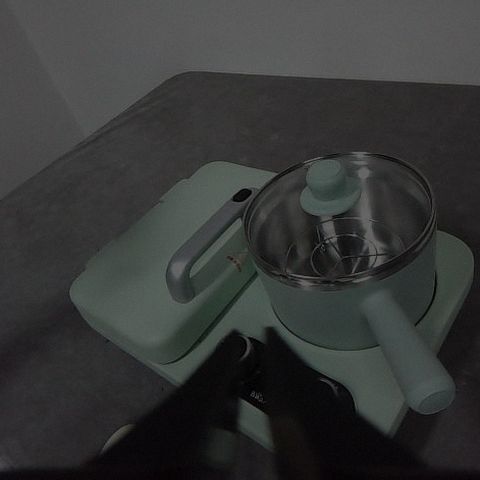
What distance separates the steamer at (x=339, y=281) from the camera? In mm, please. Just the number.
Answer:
330
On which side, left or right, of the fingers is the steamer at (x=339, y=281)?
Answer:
right
